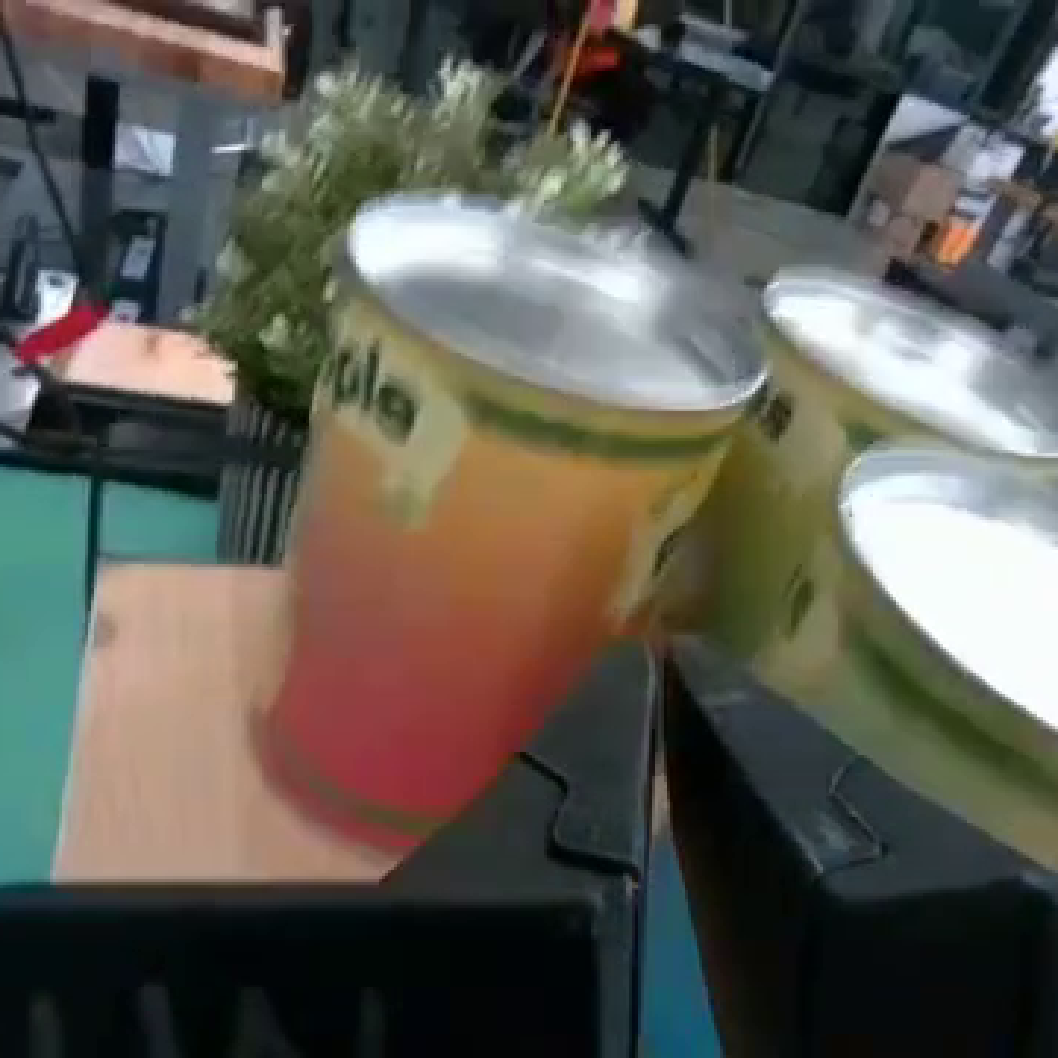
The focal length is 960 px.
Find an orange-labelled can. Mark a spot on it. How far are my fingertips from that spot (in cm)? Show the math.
Where the fingertips would meet: at (679, 686), depth: about 10.9 cm
Orange-labelled can: at (489, 504), depth: about 13.1 cm
Ahead = object depth - fingertip depth = 13.1 - 10.9 = 2.2 cm
Right of the fingertips: about -2.4 cm
Down from the fingertips: about -2.1 cm
Straight-line distance = sqrt(ahead^2 + right^2 + down^2) = sqrt(2.2^2 + (-2.4)^2 + (-2.1)^2) = 3.9 cm
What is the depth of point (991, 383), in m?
0.189
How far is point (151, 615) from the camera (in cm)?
20.1
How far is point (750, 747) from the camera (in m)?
0.076
